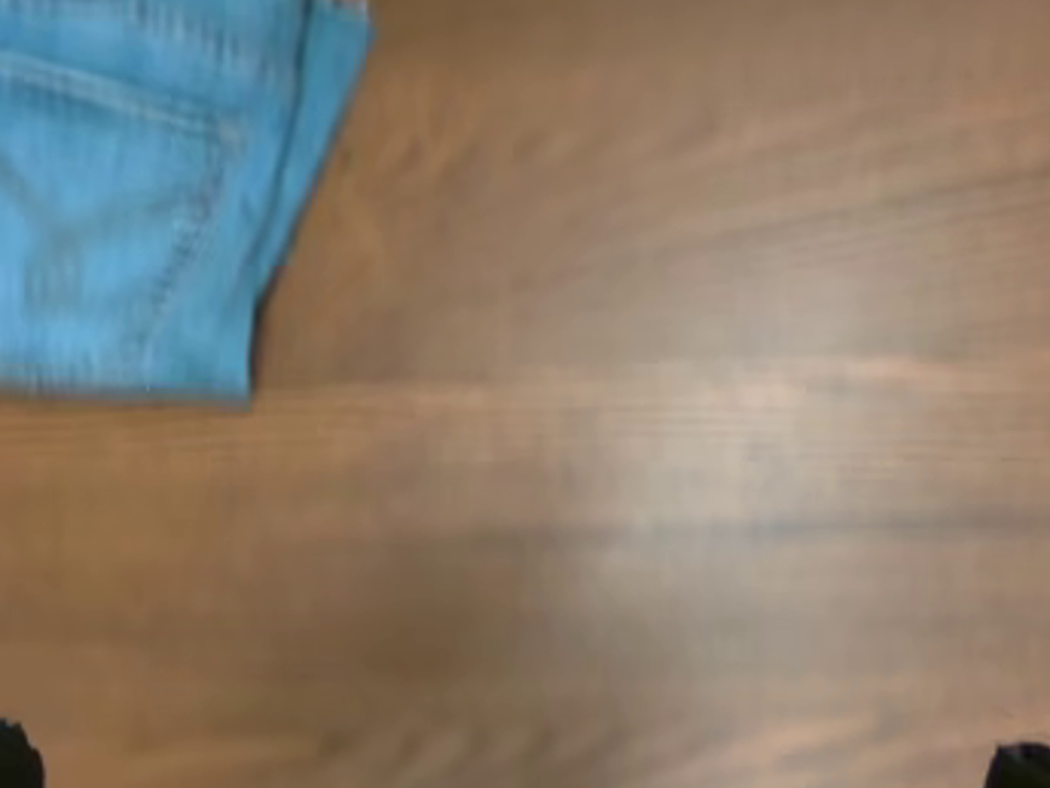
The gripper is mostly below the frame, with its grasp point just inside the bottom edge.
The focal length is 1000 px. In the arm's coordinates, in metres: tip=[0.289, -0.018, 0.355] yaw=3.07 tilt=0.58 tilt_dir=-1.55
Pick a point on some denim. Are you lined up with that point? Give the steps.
Denim: at (102, 59)
Where the gripper would land: (557, 597)
Error right in the image: about -0.203 m
Error up in the image: about 0.235 m
Image right, in the arm's axes = (cos(yaw), sin(yaw)) = (cos(3.07), sin(3.07)) = (-0.997, 0.072)
Image up, in the arm's axes = (-sin(yaw), cos(yaw)) = (-0.072, -0.997)
Move = error right * image right + error up * image up = -0.203 * (-0.997, 0.072) + 0.235 * (-0.072, -0.997) = (0.185, -0.249) m
Target = tip + move = (0.289, -0.018) + (0.185, -0.249) = (0.474, -0.267) m
Distance to move = sqrt(0.185^2 + (-0.249)^2) = 0.310 m
Lined up (within 0.02 m)? 0.310 >= 0.02, so no
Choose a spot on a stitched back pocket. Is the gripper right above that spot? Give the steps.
Stitched back pocket: at (80, 166)
Where the gripper would land: (557, 597)
Error right in the image: about -0.213 m
Error up in the image: about 0.188 m
Image right, in the arm's axes = (cos(yaw), sin(yaw)) = (cos(3.07), sin(3.07)) = (-0.997, 0.072)
Image up, in the arm's axes = (-sin(yaw), cos(yaw)) = (-0.072, -0.997)
Move = error right * image right + error up * image up = -0.213 * (-0.997, 0.072) + 0.188 * (-0.072, -0.997) = (0.199, -0.203) m
Target = tip + move = (0.289, -0.018) + (0.199, -0.203) = (0.488, -0.221) m
Distance to move = sqrt(0.199^2 + (-0.203)^2) = 0.284 m
Lined up (within 0.02 m)? 0.284 >= 0.02, so no
